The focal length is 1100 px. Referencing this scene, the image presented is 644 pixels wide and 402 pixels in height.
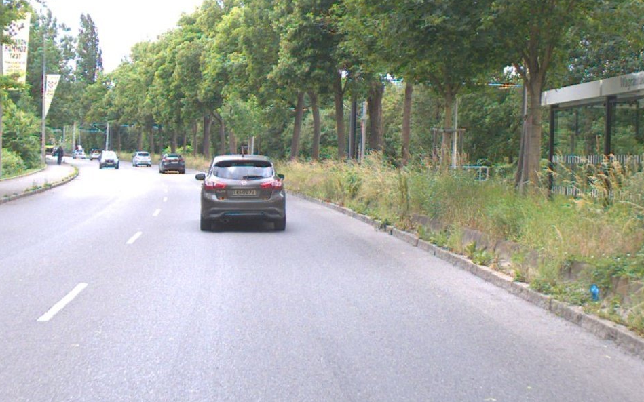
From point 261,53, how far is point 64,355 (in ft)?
133

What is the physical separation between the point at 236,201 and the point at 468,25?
6.05 meters

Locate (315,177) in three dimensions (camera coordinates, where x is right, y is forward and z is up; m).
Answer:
(-0.26, 40.24, 0.85)

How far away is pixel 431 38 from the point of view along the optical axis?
18.7 metres

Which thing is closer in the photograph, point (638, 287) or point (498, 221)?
point (638, 287)

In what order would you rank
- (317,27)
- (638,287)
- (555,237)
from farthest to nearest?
(317,27) > (555,237) > (638,287)

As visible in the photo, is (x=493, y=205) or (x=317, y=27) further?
(x=317, y=27)

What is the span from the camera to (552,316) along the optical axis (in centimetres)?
1084

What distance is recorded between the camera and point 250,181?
21583mm

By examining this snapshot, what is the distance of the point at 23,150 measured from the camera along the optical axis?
7584 centimetres

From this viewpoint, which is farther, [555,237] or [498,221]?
[498,221]

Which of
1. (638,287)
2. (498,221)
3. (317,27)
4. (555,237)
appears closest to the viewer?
(638,287)

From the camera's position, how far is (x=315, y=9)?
3941 cm

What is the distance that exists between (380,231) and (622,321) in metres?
13.1

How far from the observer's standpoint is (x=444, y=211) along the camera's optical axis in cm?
1979

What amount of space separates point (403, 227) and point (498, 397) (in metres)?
14.4

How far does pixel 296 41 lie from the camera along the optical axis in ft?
125

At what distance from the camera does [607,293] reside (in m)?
11.0

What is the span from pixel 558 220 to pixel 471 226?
171 inches

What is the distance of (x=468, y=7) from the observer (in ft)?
60.8

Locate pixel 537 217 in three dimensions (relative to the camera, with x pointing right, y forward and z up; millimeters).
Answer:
(2787, 14224, -201)

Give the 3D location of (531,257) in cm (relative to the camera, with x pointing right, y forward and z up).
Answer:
(251, 1323, -64)

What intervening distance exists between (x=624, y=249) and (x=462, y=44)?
1027 centimetres
